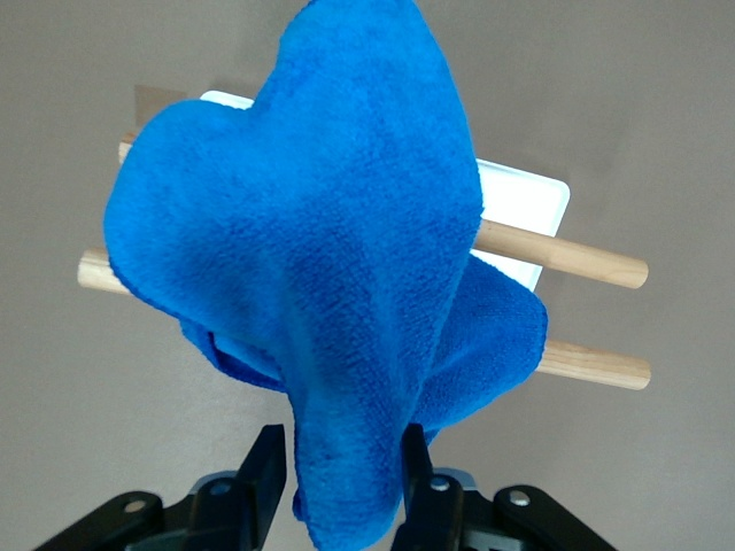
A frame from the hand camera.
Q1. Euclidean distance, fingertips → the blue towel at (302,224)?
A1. about 8.8 centimetres

